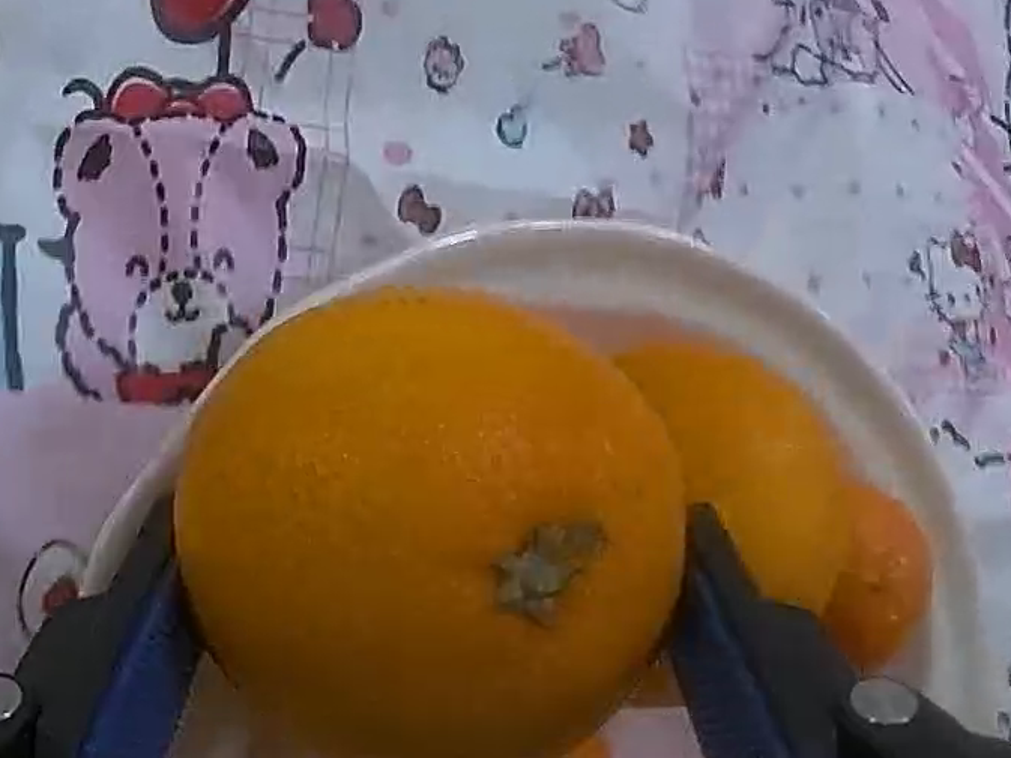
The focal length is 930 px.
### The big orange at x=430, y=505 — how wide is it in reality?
Approximately 56 mm

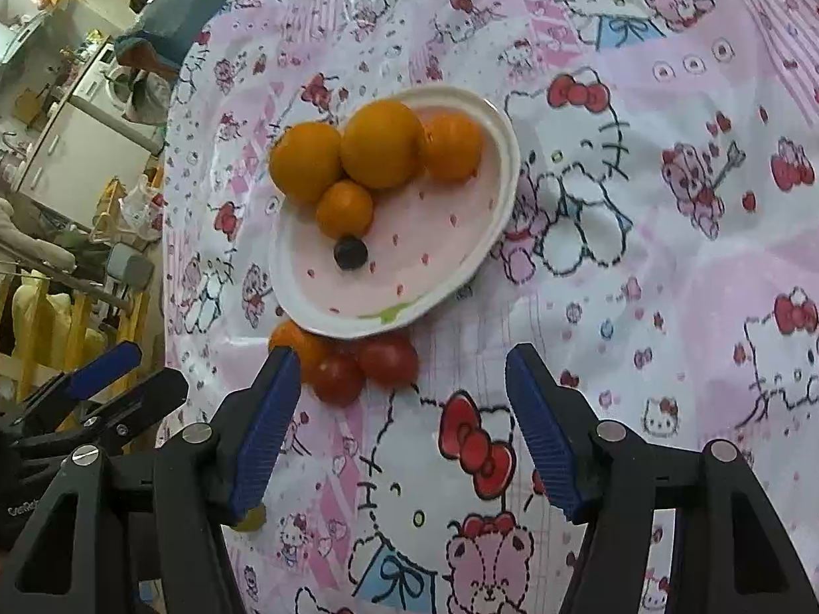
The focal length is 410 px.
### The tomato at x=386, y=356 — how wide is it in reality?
Approximately 32 mm

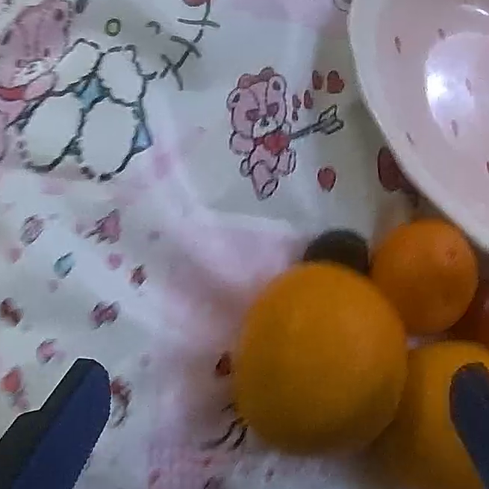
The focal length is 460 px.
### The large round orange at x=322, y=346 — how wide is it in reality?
Approximately 52 mm

